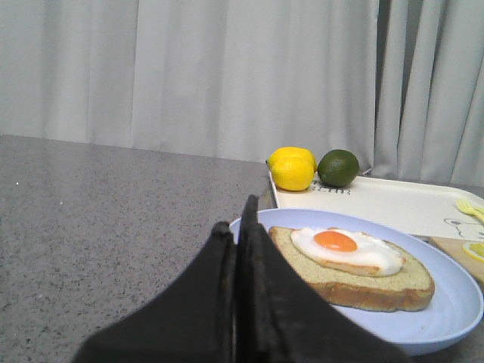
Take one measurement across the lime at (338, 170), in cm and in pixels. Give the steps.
Actual size: about 6.8 cm
Edges: (338, 149), (338, 187)
Size in pixels = 187 - 149 = 38 px
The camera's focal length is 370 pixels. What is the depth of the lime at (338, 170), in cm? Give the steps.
Depth = focal length * actual size / size in pixels = 370 * 6.8 / 38 = 66.2 cm
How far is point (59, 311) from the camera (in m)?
0.269
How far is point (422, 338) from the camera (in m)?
0.279
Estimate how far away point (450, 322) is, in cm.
29.4
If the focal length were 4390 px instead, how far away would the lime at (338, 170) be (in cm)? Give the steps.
Depth = focal length * actual size / size in pixels = 4390 * 6.8 / 38 = 785.6 cm
